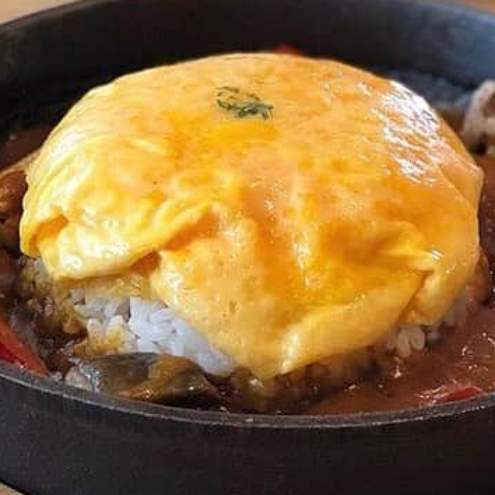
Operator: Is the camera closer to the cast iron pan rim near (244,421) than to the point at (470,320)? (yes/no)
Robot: yes
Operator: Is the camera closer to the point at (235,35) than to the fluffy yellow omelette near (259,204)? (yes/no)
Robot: no
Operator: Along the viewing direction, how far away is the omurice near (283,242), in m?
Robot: Estimated at 0.541 meters.
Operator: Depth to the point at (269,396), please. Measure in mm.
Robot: I'd say 546 millimeters.
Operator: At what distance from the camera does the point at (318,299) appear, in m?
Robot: Estimated at 0.537 meters.
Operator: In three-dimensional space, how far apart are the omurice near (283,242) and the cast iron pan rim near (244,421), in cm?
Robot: Straight line: 5.5 centimeters.
